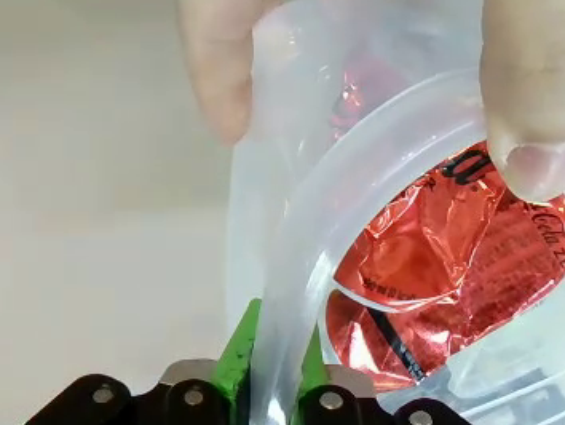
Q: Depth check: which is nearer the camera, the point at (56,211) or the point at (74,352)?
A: The point at (56,211)
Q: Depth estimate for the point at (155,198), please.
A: About 36.6 cm
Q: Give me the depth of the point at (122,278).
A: About 40.1 cm
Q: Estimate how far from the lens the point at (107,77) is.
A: About 30.0 cm
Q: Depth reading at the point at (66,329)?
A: About 41.5 cm
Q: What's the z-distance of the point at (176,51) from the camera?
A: About 30.7 cm
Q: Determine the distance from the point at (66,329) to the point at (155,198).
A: About 13.8 cm
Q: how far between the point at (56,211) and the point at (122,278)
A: About 8.0 cm
